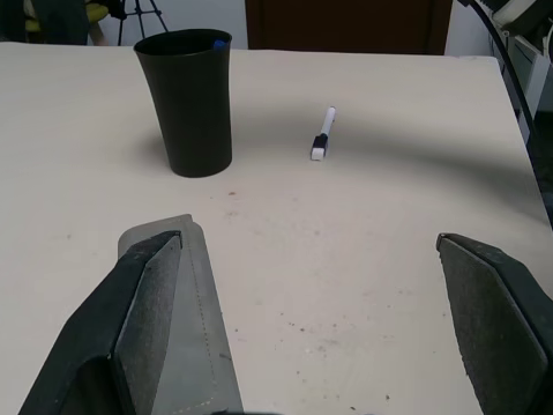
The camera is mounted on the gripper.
lens-to-point at (485,91) distance: 53 centimeters
closer to camera (the point at (320,150) vs the point at (179,399)): the point at (179,399)
the point at (249,30) depth value: 211 centimeters
the point at (269,407) / the point at (485,91) distance: 46 centimeters
depth of the point at (269,407): 23 centimeters
measured distance the point at (320,150) to the point at (249,30): 187 centimeters
distance from the point at (135,180) to the point at (385,306): 25 centimeters
depth to the point at (385,306): 28 centimeters
